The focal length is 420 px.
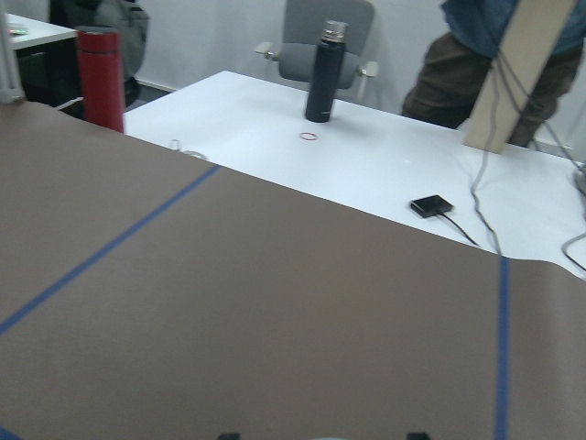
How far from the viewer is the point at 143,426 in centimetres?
30.2

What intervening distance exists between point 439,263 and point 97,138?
51.9cm

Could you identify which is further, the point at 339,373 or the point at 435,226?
the point at 435,226

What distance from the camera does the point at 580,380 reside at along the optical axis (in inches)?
14.85

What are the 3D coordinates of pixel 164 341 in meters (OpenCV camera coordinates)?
(-0.110, 0.102, 0.362)

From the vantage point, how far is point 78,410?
30.5 cm

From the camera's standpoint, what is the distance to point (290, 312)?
1.331ft

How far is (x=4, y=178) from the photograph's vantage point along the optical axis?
52.9 cm

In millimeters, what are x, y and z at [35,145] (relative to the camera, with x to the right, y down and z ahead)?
(-368, -109, 605)

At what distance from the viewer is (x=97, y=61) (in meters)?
0.640

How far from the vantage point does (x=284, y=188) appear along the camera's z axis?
0.591m

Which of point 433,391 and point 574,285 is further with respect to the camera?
point 574,285

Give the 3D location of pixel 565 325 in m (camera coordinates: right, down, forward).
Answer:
(0.278, 0.106, 0.432)

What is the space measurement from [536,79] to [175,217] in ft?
2.519

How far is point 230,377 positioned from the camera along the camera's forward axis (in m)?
0.342

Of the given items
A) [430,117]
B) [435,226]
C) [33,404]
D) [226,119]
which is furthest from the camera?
[430,117]

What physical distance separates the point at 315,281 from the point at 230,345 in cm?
11.7

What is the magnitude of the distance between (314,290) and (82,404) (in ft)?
0.736

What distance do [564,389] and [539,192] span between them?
22.45 inches

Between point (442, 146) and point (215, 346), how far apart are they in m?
0.756

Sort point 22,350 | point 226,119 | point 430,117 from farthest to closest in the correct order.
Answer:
point 430,117 → point 226,119 → point 22,350

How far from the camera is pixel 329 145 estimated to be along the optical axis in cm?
88.5

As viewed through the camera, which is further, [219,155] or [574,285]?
[219,155]
